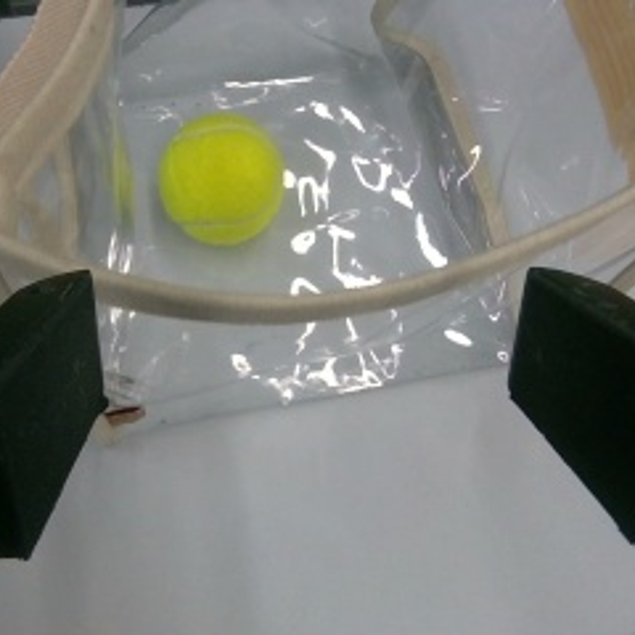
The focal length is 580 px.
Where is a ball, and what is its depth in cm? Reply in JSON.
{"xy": [223, 181], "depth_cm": 28.7}
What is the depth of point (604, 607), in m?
0.299
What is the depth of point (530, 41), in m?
0.382
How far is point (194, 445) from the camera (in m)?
0.309
